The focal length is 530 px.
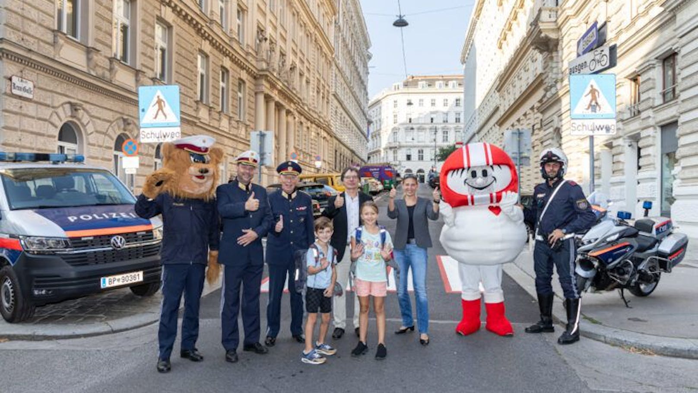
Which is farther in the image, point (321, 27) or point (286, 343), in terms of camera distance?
point (321, 27)

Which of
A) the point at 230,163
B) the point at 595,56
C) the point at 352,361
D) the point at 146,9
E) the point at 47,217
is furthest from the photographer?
the point at 230,163

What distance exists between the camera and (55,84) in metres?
13.7

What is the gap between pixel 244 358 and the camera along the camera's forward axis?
15.9ft

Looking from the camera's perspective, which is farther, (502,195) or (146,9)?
(146,9)

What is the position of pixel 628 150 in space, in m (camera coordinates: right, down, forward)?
(10.38, -1.70, 19.77)

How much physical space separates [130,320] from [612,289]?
569cm

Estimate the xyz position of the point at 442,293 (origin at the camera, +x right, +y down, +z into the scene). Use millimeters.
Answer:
(1369, 1430, 7824)

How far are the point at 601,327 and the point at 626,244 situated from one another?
123 cm

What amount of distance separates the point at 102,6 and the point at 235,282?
1442cm

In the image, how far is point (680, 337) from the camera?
5.22 m

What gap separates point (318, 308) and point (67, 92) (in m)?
12.3

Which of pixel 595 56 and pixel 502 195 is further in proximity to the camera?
pixel 595 56

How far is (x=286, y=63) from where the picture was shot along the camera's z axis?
40.0 meters

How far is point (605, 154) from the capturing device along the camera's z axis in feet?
73.0

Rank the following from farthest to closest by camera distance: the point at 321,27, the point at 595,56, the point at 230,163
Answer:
the point at 321,27
the point at 230,163
the point at 595,56

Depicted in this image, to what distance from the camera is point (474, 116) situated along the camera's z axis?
7488 centimetres

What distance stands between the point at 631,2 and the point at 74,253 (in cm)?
2048

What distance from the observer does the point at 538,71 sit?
32.4m

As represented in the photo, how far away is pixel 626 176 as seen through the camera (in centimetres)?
1973

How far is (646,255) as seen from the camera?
260 inches

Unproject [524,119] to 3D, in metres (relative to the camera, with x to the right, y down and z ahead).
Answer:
(12.30, -5.35, 37.25)

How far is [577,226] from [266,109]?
31.6 metres
